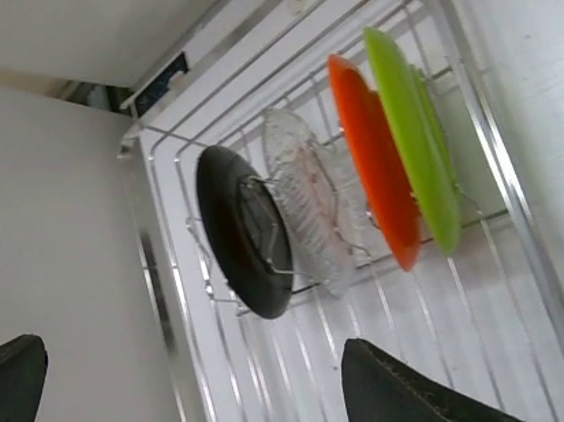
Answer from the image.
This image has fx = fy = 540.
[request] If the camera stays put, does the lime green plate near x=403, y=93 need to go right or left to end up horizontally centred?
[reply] left
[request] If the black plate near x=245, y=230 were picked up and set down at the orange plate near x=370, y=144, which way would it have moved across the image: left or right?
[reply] right
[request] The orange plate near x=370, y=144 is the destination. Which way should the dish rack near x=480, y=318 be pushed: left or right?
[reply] left
